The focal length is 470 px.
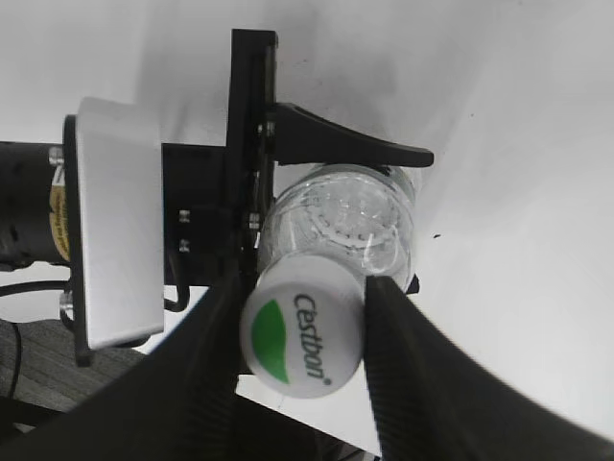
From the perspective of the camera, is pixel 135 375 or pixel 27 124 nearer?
pixel 135 375

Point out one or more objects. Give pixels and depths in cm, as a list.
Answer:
- small white green-marked screw cap (300, 333): 10.5 cm

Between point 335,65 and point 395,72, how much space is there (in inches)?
1.33

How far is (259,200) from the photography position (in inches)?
7.86

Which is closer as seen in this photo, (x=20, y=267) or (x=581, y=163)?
(x=20, y=267)

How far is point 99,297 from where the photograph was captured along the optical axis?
13.8 centimetres

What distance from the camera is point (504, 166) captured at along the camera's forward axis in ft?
0.844

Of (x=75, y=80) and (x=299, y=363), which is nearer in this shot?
(x=299, y=363)

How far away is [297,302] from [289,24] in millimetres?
202

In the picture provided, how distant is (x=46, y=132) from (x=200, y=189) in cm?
19.5

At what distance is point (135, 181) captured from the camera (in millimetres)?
133

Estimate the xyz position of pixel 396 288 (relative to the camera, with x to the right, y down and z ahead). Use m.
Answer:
(0.020, 0.017, 0.108)

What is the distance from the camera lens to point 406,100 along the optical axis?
26.0cm

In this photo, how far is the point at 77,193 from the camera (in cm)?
13.1

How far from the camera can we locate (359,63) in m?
0.260

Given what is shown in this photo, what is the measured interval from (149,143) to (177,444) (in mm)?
90

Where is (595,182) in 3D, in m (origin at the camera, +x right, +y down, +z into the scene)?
(0.149, -0.015, 0.248)

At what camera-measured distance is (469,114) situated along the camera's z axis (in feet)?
0.833
